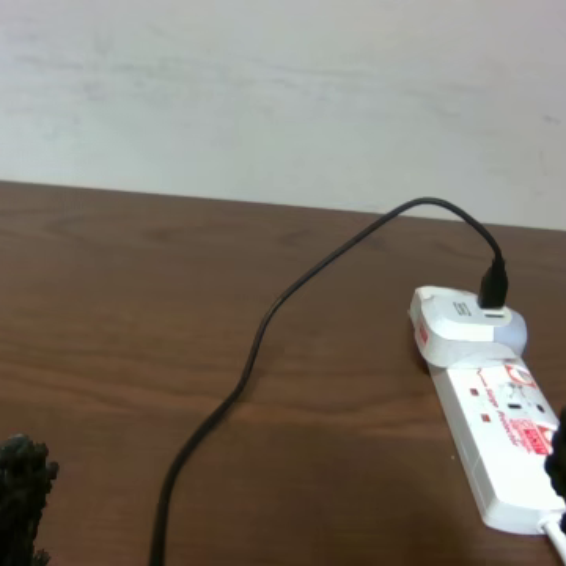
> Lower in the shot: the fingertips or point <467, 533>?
point <467, 533>
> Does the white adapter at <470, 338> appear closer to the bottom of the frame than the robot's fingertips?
no
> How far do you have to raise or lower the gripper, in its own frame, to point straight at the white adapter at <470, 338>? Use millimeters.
102 millimeters down
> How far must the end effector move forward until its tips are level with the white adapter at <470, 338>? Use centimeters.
21.6 centimeters
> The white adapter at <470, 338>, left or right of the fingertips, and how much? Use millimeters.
123 millimeters right
